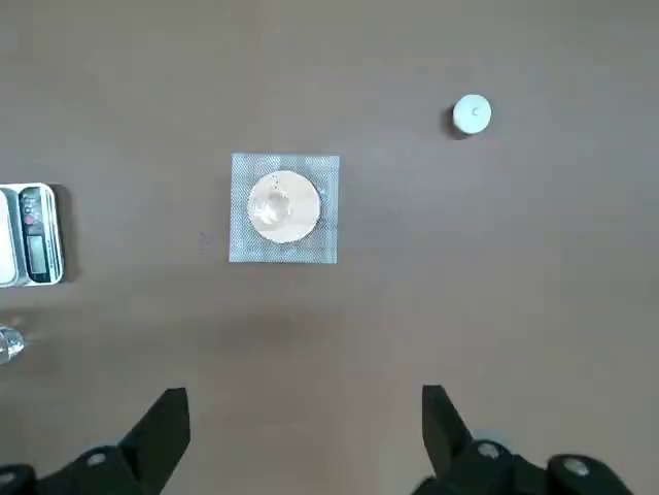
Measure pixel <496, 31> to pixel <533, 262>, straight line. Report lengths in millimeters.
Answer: Just about 338 mm.
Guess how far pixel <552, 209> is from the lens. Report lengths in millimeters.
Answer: 587 mm.
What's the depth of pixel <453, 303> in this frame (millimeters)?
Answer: I'd estimate 601 mm.
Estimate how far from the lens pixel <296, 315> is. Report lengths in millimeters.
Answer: Depth: 605 mm.
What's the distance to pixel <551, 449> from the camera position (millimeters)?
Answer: The depth is 619 mm.
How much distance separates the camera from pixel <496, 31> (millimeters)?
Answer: Its depth is about 564 mm.
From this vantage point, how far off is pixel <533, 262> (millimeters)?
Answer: Somewhere near 594 mm.
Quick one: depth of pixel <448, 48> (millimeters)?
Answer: It's about 567 mm away.
